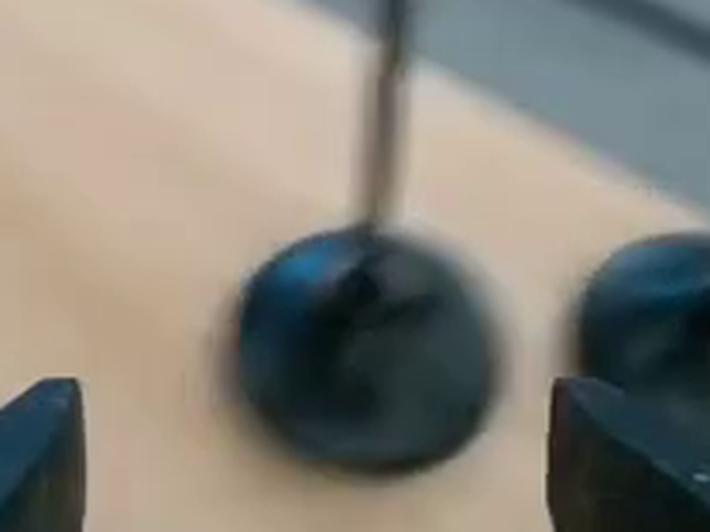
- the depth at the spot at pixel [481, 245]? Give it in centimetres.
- 30.6 centimetres
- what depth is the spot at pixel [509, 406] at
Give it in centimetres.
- 27.8 centimetres
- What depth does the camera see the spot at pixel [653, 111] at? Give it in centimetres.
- 167.2 centimetres
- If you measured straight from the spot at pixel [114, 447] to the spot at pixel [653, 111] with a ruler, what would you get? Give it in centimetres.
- 151.2 centimetres
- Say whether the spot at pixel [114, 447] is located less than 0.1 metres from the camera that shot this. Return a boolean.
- false
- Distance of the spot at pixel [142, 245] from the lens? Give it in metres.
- 0.300 metres
